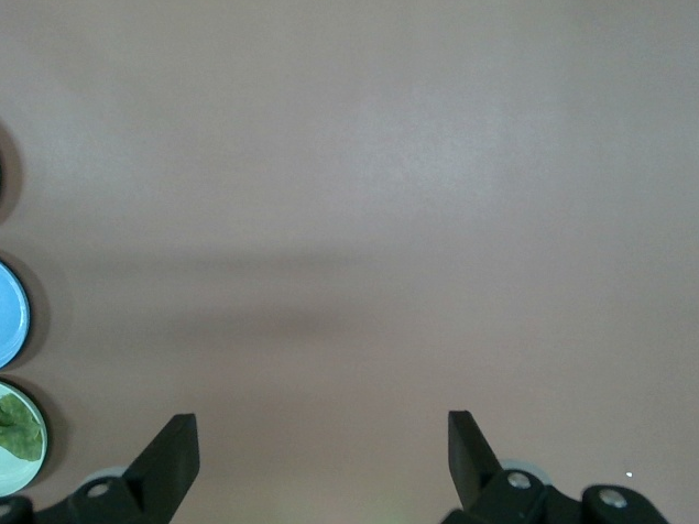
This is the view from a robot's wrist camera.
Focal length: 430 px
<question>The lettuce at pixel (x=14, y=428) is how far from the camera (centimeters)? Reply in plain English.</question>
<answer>Seen from the camera, the lettuce at pixel (x=14, y=428) lies at a depth of 65.9 centimeters.</answer>
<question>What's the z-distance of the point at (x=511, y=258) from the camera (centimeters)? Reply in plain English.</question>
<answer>The z-distance from the camera to the point at (x=511, y=258) is 60.9 centimeters.</answer>
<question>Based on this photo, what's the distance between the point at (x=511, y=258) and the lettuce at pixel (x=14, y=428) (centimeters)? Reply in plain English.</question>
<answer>The real-world distance between the point at (x=511, y=258) and the lettuce at pixel (x=14, y=428) is approximately 79.9 centimeters.</answer>
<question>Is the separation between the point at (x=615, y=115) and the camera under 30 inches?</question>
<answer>yes</answer>
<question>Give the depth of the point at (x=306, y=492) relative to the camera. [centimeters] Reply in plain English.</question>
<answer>Relative to the camera, the point at (x=306, y=492) sits at a depth of 67.7 centimeters.</answer>
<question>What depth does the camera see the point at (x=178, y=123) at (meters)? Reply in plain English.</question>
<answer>The distance from the camera to the point at (x=178, y=123) is 0.594 meters.</answer>
